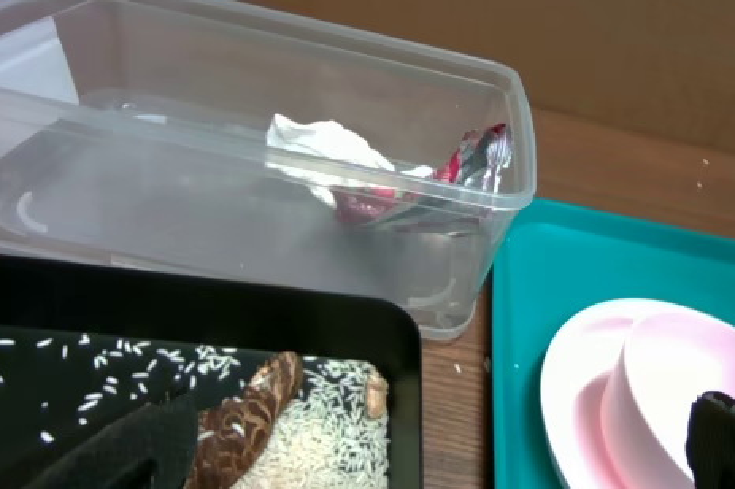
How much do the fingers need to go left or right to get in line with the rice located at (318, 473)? left: 5.5 centimetres
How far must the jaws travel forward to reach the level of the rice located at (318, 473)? approx. 8.4 centimetres
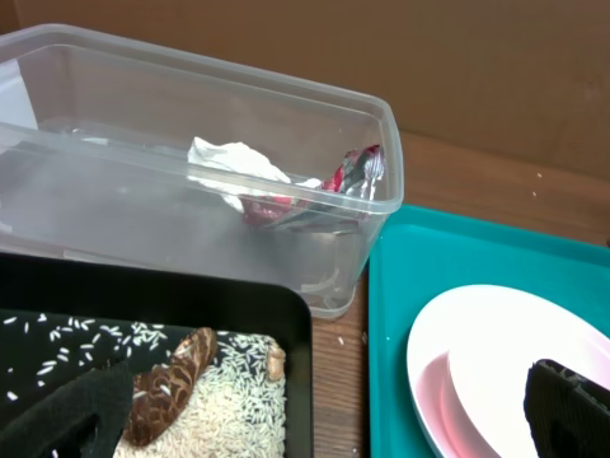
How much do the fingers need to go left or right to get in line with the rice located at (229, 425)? left: 5.5 centimetres
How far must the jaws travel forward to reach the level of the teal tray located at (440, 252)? approx. 27.4 centimetres
